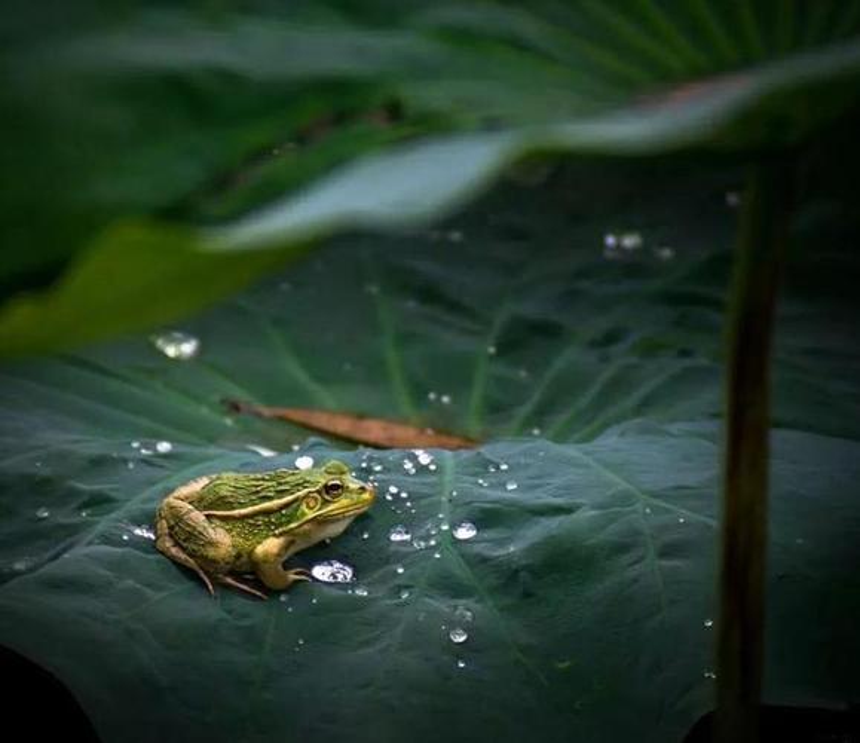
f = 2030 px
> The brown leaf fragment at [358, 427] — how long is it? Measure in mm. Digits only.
78
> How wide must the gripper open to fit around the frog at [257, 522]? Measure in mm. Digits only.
34
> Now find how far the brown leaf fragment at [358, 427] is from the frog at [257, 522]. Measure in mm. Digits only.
56
